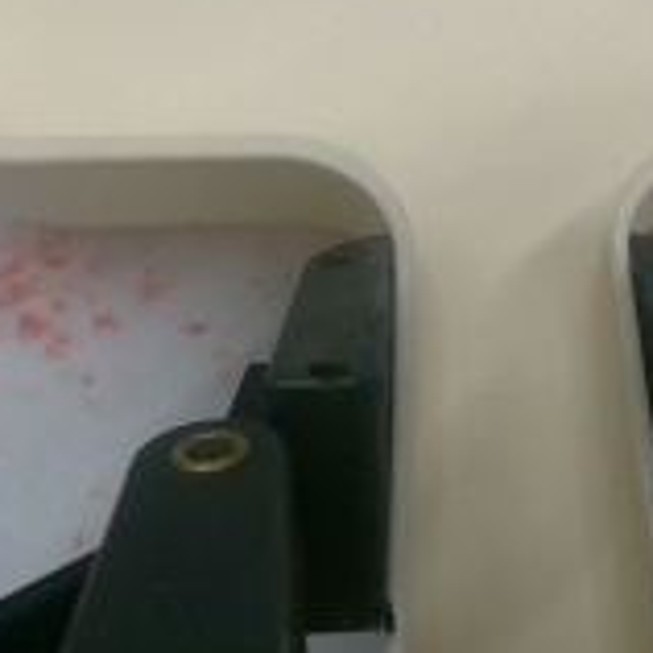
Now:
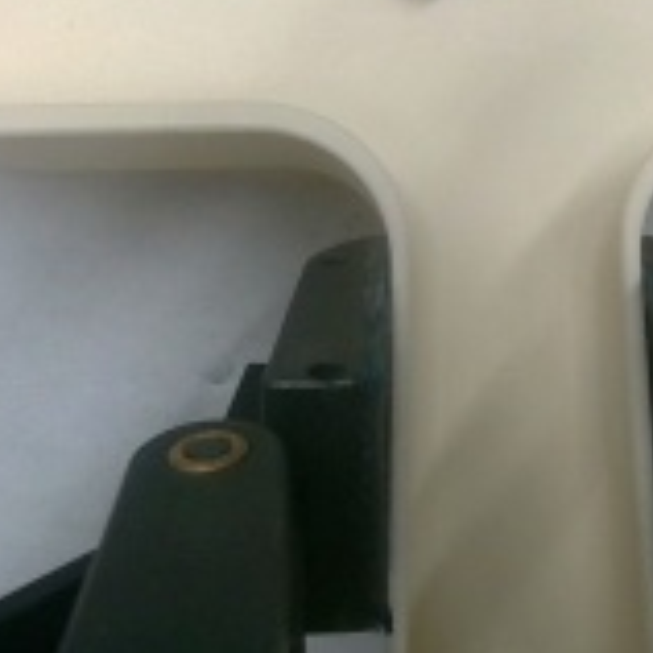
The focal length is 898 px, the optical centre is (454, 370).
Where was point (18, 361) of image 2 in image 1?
hidden
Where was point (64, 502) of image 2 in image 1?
hidden
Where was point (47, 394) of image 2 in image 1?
hidden
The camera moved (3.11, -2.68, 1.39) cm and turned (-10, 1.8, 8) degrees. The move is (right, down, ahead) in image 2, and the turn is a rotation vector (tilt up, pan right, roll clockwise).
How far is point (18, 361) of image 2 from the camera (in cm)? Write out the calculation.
Same point in image 1: hidden, so can't triangulate
Depth by eye ≈ 10.8 cm
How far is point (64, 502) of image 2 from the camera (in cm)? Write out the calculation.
Same point in image 1: hidden, so can't triangulate
Depth by eye ≈ 10.6 cm
